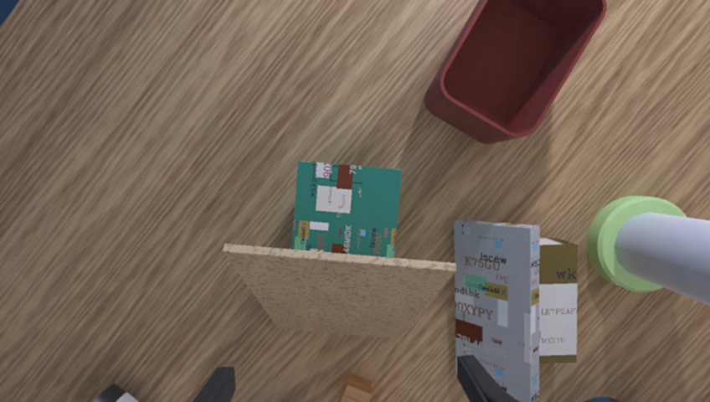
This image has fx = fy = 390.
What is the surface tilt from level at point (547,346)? Around 0°.
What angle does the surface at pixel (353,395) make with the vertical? Around 90°.
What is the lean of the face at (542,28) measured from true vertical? Around 89°.
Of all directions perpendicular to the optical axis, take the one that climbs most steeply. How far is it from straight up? Around 86°.
